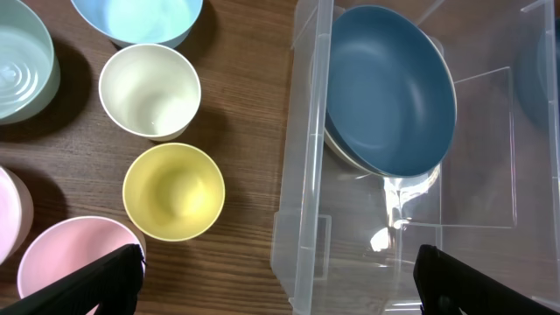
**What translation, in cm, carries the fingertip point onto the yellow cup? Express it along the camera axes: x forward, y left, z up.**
[20.0, 11.1, 0.1]

